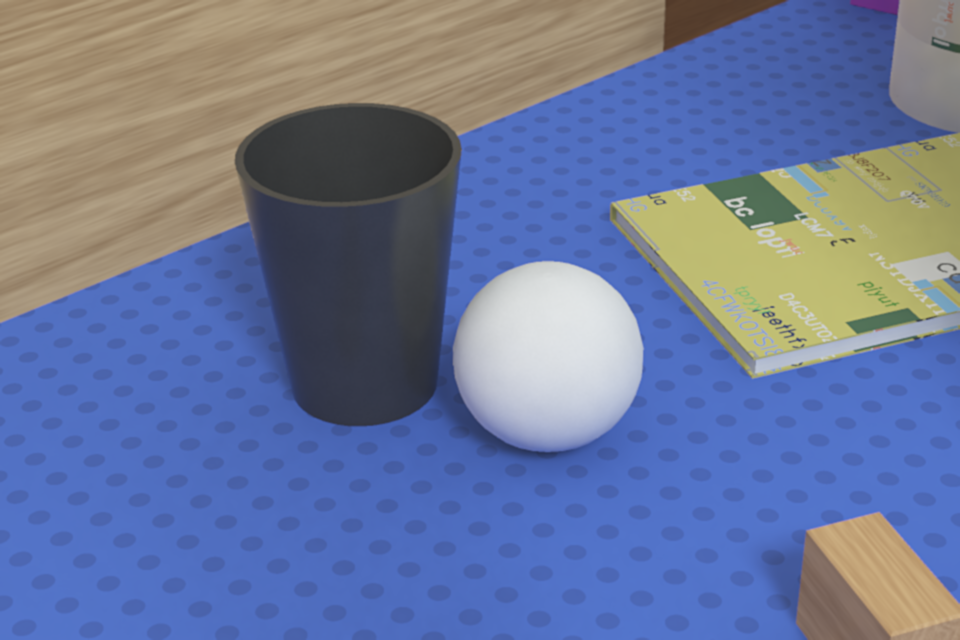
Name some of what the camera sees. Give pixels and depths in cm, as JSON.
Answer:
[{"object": "ball", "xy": [548, 356], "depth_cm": 55.7}]

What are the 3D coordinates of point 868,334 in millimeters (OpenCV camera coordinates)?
(150, 6, 646)

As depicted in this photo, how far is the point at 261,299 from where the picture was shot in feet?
2.263

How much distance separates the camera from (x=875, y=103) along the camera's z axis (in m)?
0.833

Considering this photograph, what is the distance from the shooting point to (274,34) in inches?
41.52

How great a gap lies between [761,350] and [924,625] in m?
0.184

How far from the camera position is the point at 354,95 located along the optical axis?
1.120m

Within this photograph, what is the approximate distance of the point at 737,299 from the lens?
66.5 centimetres

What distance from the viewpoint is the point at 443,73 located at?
1.167m

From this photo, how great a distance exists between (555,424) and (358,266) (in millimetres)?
85

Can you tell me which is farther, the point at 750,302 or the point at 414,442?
the point at 750,302

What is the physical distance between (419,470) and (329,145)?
0.126 metres

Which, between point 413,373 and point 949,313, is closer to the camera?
point 413,373

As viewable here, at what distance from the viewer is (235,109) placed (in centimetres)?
105.8

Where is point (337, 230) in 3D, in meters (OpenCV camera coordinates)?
(-0.047, -0.030, 0.557)

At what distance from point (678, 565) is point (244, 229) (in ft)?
0.927

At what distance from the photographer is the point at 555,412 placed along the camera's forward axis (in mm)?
562

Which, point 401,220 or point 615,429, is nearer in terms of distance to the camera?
point 401,220
